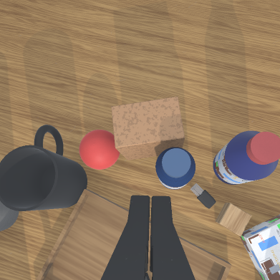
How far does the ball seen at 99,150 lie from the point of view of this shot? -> ~30.4 cm
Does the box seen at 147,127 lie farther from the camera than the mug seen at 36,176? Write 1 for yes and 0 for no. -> 0
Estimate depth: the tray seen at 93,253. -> ~32.1 cm
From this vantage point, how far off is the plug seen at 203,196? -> ~31.4 cm
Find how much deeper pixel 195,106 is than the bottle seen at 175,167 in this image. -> ~12.3 cm
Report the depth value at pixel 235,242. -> ~30.5 cm
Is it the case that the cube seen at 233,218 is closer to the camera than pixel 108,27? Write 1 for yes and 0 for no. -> 1
